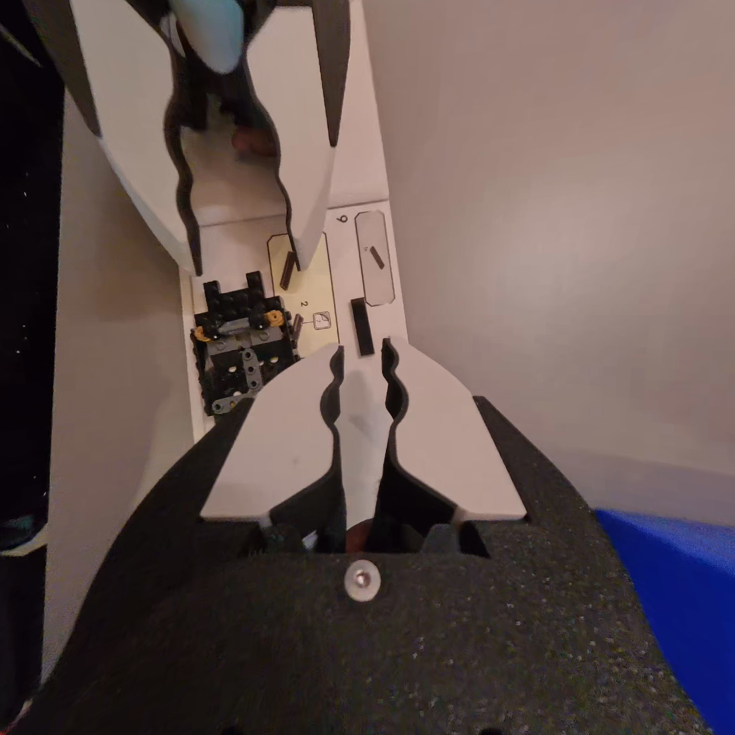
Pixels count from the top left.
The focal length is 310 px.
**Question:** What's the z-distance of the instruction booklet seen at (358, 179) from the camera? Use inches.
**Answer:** 7.1 inches

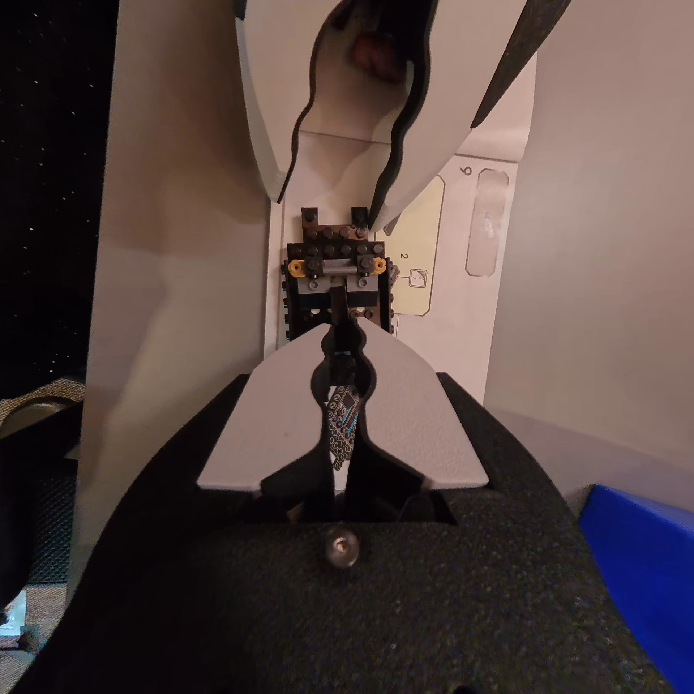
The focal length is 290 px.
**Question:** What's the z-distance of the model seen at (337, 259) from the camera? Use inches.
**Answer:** 5.7 inches

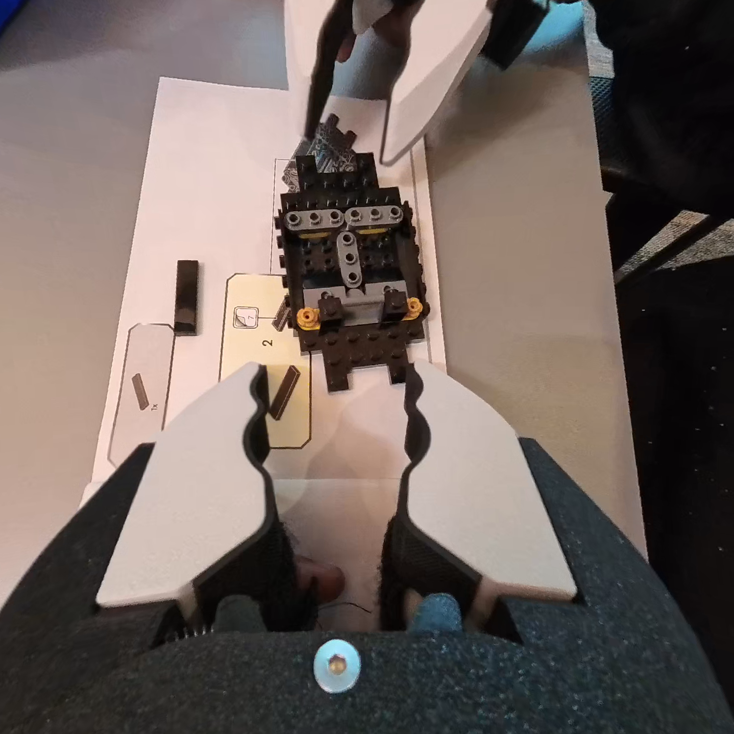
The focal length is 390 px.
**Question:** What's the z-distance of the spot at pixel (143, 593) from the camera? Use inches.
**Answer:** 2.2 inches

